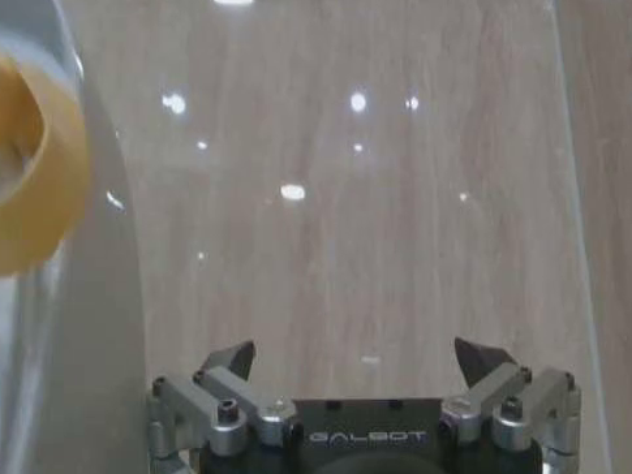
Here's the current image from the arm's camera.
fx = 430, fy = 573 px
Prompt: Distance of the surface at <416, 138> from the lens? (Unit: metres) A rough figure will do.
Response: 0.69 m.

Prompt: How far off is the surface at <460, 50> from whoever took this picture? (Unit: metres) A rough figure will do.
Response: 0.72 m.

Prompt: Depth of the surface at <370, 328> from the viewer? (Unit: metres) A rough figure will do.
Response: 0.63 m.

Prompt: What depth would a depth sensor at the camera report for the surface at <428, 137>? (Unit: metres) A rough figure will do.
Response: 0.69 m.

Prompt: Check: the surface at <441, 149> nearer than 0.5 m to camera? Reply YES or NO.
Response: NO.

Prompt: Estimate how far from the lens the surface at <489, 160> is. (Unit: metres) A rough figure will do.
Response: 0.67 m.

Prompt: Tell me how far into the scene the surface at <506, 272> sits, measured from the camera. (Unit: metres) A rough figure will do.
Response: 0.63 m.

